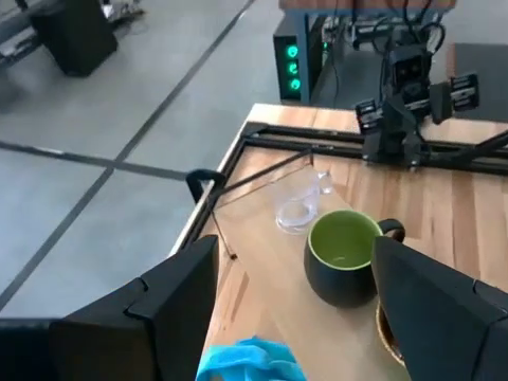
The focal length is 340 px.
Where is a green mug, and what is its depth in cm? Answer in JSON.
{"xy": [345, 231], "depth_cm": 43.3}
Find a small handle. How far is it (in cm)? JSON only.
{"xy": [392, 228], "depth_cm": 40.4}
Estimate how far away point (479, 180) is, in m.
0.73
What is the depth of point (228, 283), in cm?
65.2
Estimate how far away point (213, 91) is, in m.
2.81
